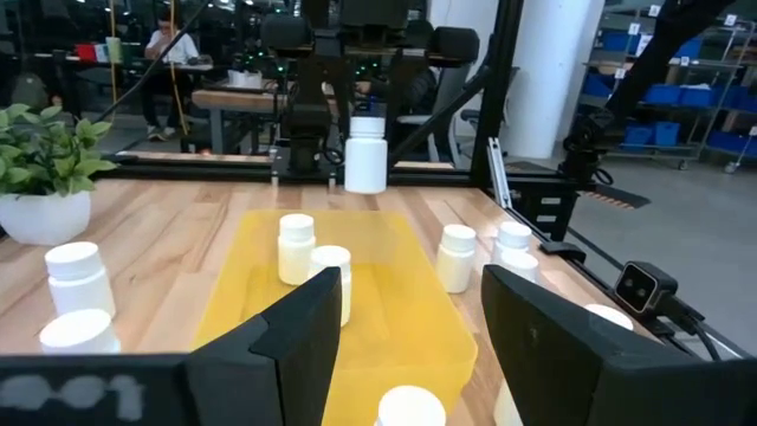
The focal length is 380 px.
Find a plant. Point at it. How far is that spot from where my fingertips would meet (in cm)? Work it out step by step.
Where the fingertips would meet: at (416, 283), depth ≈ 11.0 cm
Plant: at (51, 160), depth ≈ 42.2 cm
Forward = object depth - fingertip depth = 42.2 - 11.0 = 31.2 cm
Right of the fingertips ≈ -37.8 cm
Down from the fingertips ≈ -8.2 cm
Straight-line distance = sqrt(forward^2 + right^2 + down^2) = sqrt(31.2^2 + (-37.8)^2 + (-8.2)^2) = 49.7 cm
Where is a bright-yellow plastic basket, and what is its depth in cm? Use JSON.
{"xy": [408, 343], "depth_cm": 35.1}
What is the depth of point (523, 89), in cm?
372.9
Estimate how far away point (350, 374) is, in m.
0.23
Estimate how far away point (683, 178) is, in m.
4.60
